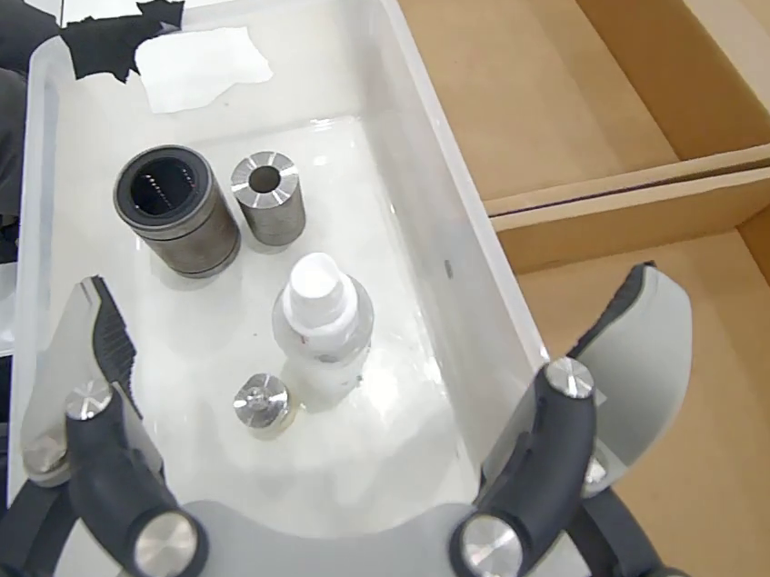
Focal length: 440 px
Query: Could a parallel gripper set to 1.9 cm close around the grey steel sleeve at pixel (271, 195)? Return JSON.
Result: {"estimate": false}
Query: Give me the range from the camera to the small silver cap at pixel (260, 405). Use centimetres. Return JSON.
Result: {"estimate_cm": 20.2}
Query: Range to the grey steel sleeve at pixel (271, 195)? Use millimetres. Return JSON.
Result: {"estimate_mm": 242}
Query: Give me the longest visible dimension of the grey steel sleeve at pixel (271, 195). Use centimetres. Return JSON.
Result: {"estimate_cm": 5.8}
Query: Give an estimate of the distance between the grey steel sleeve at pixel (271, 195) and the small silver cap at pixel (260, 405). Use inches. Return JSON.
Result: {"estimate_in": 4.3}
